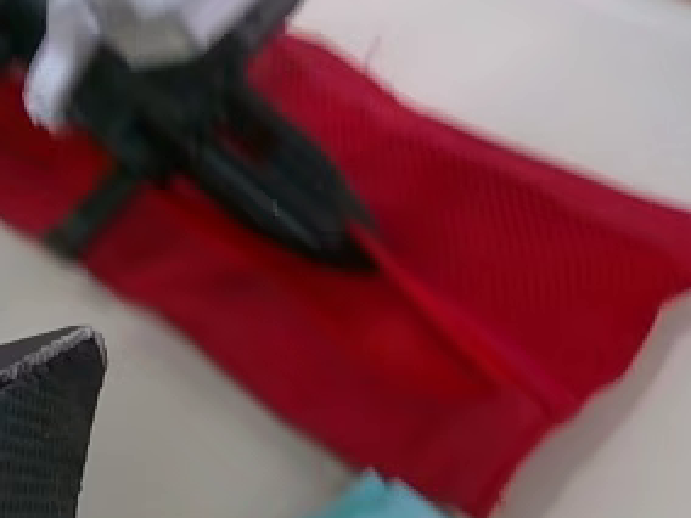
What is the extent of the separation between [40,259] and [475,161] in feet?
0.54

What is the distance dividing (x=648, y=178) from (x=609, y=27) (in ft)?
0.48

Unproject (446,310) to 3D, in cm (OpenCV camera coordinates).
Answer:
(3.1, 1.5, 29.2)

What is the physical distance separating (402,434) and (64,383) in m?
0.17

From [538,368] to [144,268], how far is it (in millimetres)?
126

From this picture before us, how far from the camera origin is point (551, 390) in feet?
0.88

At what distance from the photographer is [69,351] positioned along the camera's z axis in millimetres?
92

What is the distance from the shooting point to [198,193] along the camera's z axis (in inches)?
12.25

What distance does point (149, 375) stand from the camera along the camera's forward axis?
0.27 meters

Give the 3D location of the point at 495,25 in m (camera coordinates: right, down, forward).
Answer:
(0.076, -0.119, 0.490)

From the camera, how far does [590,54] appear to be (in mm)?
476

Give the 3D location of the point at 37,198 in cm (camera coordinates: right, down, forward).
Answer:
(-10.6, -2.1, 32.3)

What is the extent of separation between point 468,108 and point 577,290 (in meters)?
0.13

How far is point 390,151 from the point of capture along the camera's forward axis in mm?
366

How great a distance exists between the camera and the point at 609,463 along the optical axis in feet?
0.86

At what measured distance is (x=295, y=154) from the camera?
0.992 feet

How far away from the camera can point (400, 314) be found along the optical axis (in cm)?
29.3
